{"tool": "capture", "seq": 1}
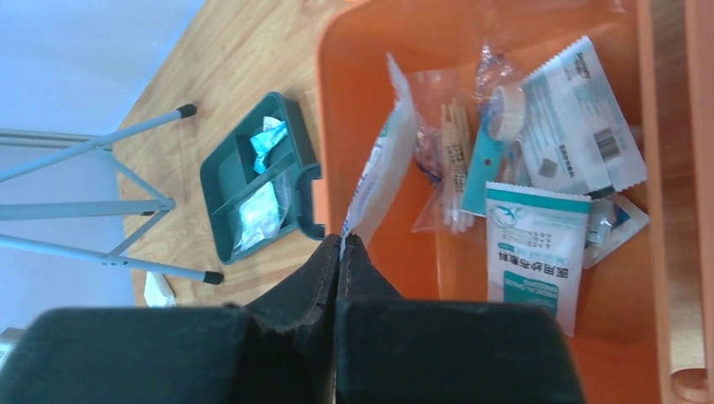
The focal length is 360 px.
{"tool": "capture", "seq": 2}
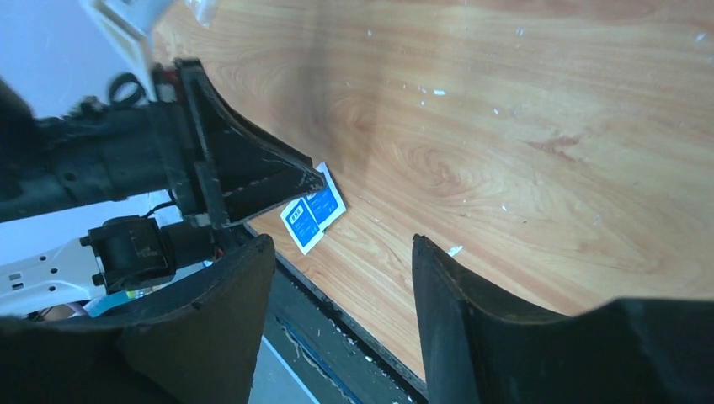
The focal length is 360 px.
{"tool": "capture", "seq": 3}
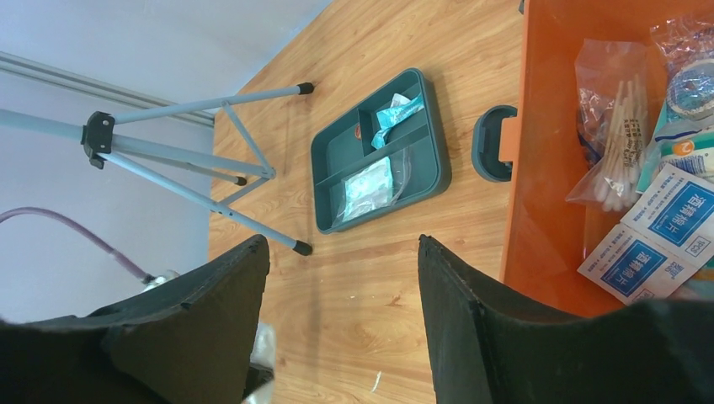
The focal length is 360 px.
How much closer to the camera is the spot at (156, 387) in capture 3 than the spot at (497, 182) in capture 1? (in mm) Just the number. 166
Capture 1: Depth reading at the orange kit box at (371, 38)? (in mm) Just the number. 225
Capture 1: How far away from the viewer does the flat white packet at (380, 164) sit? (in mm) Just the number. 148
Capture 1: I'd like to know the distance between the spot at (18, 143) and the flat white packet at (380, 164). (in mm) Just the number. 1027
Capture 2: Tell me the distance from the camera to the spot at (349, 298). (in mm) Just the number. 328
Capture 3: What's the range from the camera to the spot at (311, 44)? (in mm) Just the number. 647
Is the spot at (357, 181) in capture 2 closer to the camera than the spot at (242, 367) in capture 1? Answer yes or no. No.
